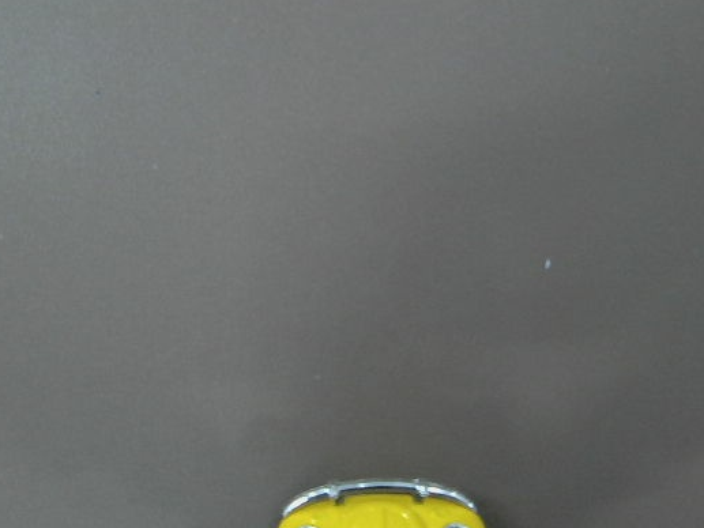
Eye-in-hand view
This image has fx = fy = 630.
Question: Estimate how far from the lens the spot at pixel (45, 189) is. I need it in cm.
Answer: Estimated at 16.4cm.

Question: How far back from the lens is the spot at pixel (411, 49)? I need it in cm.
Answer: 16.8cm, roughly.

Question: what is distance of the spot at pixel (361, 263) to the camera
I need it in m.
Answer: It's 0.165m away.

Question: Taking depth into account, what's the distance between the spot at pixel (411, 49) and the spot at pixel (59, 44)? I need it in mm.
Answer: Straight line: 95mm.

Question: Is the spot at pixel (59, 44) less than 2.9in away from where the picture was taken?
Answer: No.

